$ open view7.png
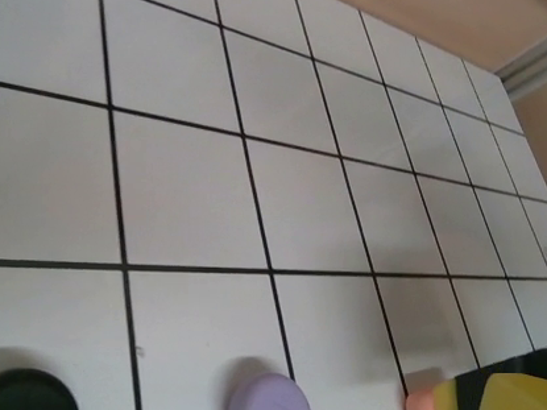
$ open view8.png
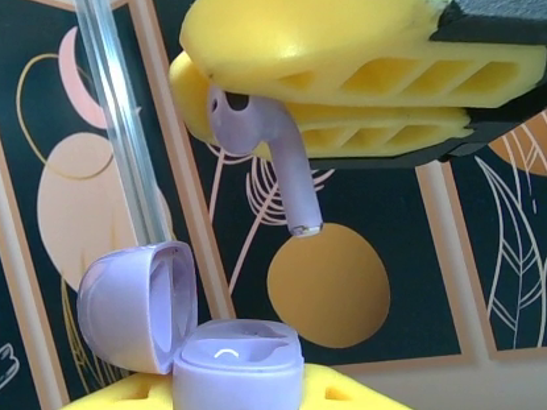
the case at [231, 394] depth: 7.1 centimetres
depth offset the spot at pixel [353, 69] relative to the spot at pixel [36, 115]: -59.0 centimetres
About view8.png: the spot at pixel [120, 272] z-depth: 8.0 centimetres
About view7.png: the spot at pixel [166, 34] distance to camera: 36.2 centimetres
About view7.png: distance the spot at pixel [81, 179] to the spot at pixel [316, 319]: 17.2 centimetres
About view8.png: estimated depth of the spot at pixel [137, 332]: 7.8 centimetres
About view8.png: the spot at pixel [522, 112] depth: 12.5 centimetres
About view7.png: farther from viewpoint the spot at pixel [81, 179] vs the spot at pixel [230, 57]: the spot at pixel [230, 57]
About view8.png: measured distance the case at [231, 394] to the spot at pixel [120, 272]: 2.5 centimetres
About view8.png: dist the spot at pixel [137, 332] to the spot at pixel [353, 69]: 5.2 centimetres
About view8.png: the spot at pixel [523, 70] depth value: 9.4 centimetres
